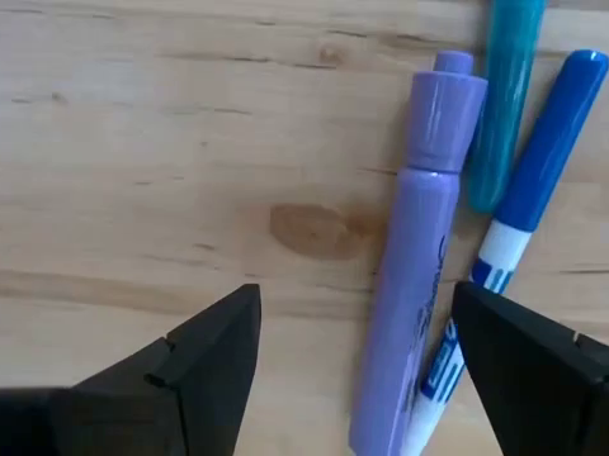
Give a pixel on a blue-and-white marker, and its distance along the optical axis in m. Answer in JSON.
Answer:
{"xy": [533, 177], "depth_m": 0.107}

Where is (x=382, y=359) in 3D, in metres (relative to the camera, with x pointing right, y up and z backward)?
(0.024, -0.040, -0.126)

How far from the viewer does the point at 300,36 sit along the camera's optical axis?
11.2 cm

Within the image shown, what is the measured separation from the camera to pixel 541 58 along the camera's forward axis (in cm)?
10.6

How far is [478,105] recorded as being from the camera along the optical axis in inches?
3.98

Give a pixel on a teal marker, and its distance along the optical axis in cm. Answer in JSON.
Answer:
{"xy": [504, 88], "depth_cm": 10.2}

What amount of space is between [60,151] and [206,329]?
0.09 metres

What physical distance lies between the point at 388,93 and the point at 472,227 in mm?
47

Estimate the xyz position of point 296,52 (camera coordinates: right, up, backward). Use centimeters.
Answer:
(-0.2, 4.9, -11.3)

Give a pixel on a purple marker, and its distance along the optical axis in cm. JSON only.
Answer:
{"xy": [410, 241], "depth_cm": 11.2}

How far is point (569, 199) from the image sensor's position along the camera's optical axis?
0.380 feet

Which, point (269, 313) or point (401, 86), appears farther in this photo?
point (269, 313)

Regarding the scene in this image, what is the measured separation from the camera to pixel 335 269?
131mm

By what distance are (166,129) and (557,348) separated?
0.11m

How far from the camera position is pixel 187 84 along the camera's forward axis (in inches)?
4.69

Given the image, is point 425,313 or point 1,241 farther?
point 1,241

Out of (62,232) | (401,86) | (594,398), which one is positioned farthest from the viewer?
(62,232)

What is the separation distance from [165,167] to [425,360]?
10.4cm

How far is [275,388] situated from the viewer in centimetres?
14.7

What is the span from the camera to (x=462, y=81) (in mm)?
98
